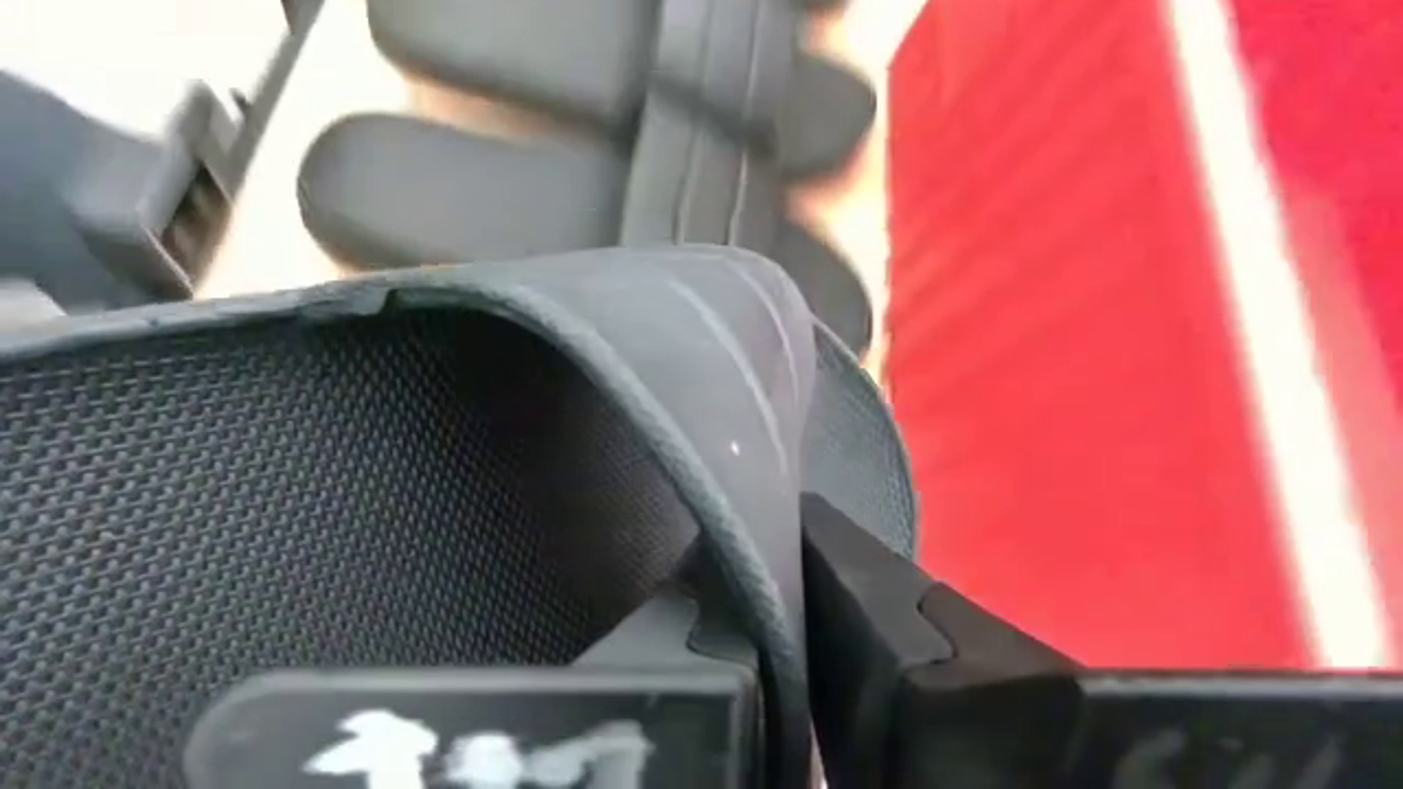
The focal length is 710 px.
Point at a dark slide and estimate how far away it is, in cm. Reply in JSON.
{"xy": [421, 196], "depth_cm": 30.6}
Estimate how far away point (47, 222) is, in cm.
24.2
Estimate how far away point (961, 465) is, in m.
0.28
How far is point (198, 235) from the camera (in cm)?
27.6
